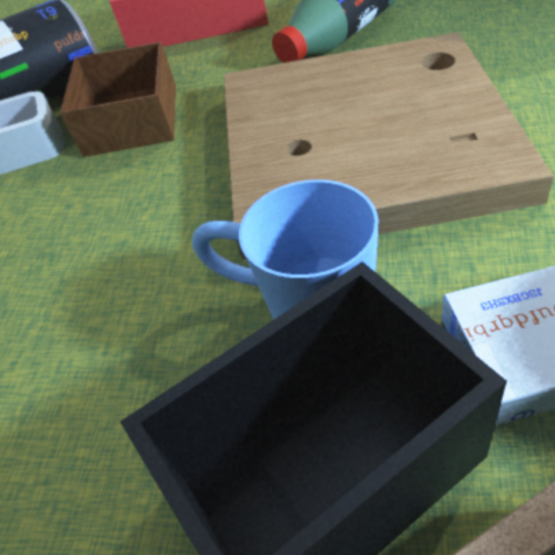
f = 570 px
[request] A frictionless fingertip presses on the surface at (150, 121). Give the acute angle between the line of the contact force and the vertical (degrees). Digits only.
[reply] 90
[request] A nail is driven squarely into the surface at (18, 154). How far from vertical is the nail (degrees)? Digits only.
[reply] 90
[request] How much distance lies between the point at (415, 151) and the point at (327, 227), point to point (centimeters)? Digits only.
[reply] 10
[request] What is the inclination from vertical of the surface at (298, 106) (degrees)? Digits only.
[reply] 90
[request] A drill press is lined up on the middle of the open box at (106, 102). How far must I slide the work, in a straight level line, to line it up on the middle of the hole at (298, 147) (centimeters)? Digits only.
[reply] 18
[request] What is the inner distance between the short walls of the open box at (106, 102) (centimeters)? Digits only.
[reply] 9
